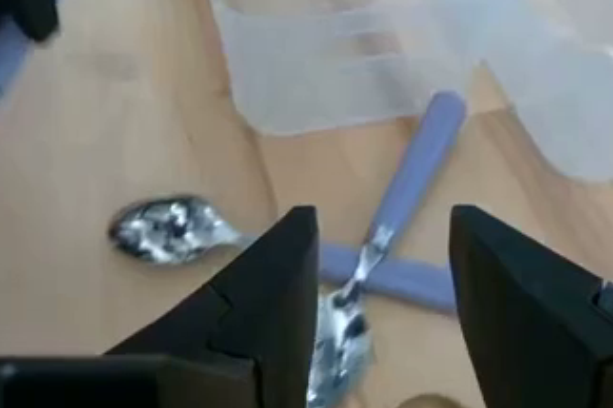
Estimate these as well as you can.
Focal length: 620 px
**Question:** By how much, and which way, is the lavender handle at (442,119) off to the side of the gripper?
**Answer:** Right 0.045 metres.

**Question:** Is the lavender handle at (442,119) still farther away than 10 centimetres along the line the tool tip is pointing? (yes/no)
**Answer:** Yes.

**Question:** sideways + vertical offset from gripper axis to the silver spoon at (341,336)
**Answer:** Left 0.007 metres / down 0.111 metres.

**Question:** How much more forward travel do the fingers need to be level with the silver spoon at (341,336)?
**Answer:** Roughly 0.104 metres.

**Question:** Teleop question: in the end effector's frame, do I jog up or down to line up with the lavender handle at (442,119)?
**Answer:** Down.

